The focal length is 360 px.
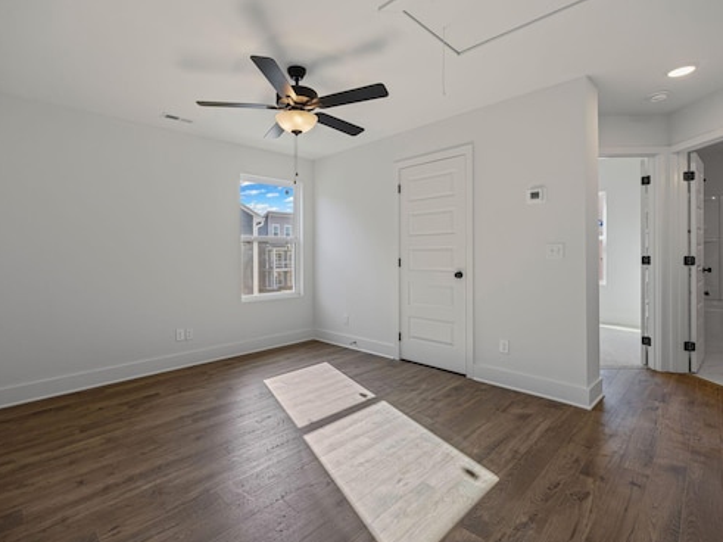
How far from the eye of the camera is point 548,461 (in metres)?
2.29

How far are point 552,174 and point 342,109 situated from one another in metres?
1.98

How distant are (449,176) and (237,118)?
2.25 meters

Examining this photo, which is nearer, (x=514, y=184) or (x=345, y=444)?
(x=345, y=444)

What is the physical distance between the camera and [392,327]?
4414 millimetres

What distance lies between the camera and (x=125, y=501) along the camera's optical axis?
6.17 feet

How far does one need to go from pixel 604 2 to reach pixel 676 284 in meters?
3.06

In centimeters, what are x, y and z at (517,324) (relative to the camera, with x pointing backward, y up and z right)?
(-339, -48, 140)

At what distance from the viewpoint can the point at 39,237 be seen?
3.09 meters

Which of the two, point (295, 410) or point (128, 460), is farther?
point (295, 410)

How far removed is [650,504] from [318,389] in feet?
7.68

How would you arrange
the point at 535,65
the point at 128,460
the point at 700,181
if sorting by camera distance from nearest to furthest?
the point at 128,460 → the point at 535,65 → the point at 700,181

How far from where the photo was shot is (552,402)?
3137mm

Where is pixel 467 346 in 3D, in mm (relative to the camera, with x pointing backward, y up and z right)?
(-3727, -746, 1046)

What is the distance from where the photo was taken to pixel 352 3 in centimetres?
196

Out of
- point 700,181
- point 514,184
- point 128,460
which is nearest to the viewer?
point 128,460

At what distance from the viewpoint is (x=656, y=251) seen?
3887 mm

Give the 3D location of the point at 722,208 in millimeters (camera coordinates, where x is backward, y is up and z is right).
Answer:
(-5627, 950, 5352)

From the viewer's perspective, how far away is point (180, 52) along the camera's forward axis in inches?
93.9

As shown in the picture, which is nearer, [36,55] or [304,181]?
[36,55]

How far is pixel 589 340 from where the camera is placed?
9.96 feet

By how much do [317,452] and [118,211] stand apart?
119 inches

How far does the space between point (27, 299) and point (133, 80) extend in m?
2.10
